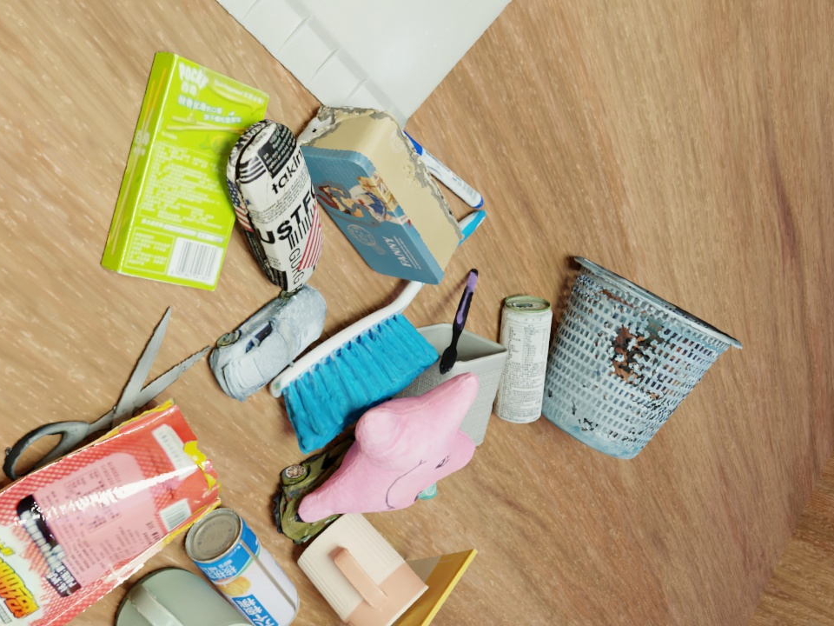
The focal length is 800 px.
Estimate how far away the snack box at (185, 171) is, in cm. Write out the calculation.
Edges: (209, 69), (153, 280)
True size parallel to the image plane ≈ 15.9 cm
Size in pixels = √((209 - 153)² + (280 - 69)²) = 218 px
Depth = focal length × true size / size in pixels = 800 × 15.9 / 218 = 58.3 cm
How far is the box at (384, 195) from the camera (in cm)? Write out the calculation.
Edges: (318, 108), (442, 279)
True size parallel to the image plane ≈ 18.3 cm
Size in pixels = √((442 - 318)² + (279 - 108)²) = 211 px
Depth = focal length × true size / size in pixels = 800 × 18.3 / 211 = 69.4 cm
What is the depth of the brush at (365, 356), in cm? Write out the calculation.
Edges: (271, 392), (423, 284)
True size parallel to the image plane ≈ 17.9 cm
Size in pixels = √((423 - 271)² + (392 - 284)²) = 186 px
Depth = focal length × true size / size in pixels = 800 × 17.9 / 186 = 77.0 cm
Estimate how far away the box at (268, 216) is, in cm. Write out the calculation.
Edges: (252, 125), (298, 289)
True size parallel to the image plane ≈ 13.3 cm
Size in pixels = √((298 - 252)² + (289 - 125)²) = 170 px
Depth = focal length × true size / size in pixels = 800 × 13.3 / 170 = 62.6 cm
